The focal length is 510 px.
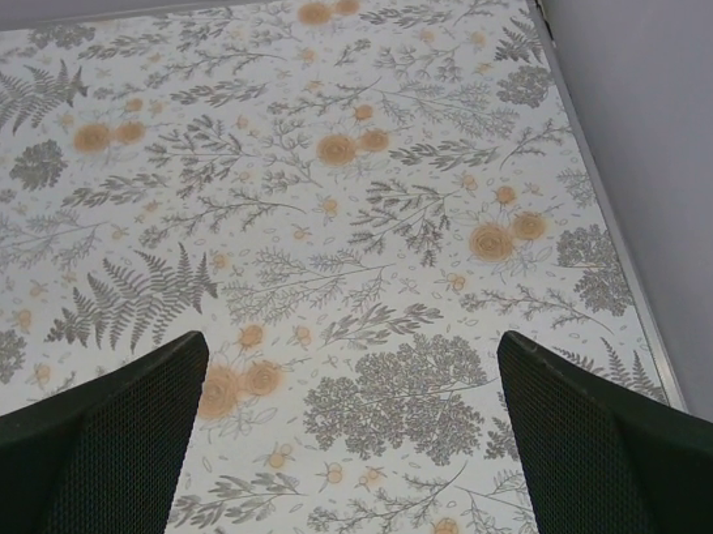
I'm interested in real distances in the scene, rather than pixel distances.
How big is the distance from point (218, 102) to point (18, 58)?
0.258 m

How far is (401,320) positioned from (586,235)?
19.3 cm

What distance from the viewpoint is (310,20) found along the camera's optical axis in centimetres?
60.9

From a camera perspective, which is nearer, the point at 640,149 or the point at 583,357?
the point at 583,357

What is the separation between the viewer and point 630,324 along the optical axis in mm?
440

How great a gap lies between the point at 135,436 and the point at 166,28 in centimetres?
62.8

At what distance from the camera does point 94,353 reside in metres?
0.444

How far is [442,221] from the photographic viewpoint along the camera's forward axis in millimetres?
489

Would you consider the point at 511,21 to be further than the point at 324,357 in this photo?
Yes

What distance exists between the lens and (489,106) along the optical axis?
0.545 meters

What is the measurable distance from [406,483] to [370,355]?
0.346 feet

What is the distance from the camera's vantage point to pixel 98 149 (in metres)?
0.538

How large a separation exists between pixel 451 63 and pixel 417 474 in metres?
0.430

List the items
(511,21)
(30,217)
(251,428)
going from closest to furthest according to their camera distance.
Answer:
(251,428), (30,217), (511,21)

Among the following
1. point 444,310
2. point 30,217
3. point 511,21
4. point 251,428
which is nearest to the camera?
point 251,428

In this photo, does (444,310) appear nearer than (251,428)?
No

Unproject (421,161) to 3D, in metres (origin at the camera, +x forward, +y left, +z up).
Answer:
(0.518, -0.065, 0.106)

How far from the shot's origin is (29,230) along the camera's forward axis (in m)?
0.499

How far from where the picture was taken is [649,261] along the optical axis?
46.3cm

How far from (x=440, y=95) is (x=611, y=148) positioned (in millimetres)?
181

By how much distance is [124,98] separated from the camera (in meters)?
0.567

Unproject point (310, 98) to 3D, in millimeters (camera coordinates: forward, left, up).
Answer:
(557, 50, 182)

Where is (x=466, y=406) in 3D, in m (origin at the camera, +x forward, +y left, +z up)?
(0.416, -0.090, -0.114)
